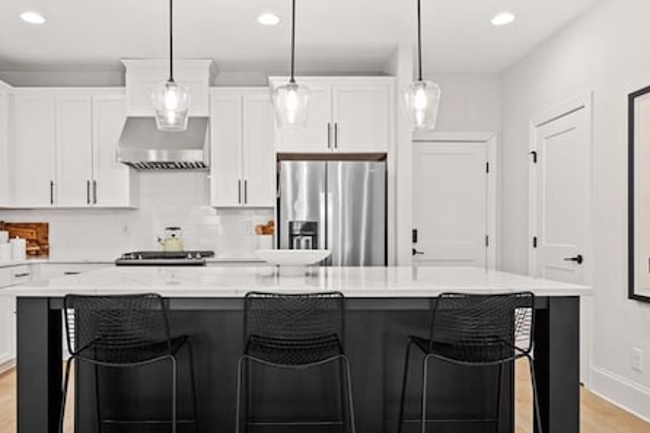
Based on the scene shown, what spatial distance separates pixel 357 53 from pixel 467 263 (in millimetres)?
2352

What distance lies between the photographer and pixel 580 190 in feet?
13.0

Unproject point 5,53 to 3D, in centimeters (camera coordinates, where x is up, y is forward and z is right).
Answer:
(142, 454, -279)

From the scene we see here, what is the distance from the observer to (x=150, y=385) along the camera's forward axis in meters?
2.61

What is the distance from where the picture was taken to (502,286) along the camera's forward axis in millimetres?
2249

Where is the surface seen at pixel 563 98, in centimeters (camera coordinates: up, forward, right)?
(91, 424, 182)

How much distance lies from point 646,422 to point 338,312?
2.23 metres

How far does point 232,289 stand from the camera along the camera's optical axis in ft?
6.93

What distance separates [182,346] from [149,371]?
0.31m

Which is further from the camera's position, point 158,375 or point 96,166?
point 96,166

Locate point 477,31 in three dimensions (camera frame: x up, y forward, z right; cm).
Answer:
(144, 426, 118)

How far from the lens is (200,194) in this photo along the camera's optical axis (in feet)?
16.9

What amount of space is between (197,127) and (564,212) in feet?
10.3

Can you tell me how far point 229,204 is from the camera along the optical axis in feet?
15.9

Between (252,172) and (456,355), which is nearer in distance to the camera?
(456,355)

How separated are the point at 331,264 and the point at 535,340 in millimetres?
2379

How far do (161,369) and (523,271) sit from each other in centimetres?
342

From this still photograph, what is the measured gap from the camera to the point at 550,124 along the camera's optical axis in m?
4.46

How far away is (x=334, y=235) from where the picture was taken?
456 cm

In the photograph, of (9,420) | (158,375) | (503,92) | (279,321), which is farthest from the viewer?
(503,92)

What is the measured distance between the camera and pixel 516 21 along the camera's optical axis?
4062mm

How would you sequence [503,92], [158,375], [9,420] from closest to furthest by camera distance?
[158,375] < [9,420] < [503,92]

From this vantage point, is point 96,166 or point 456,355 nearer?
point 456,355
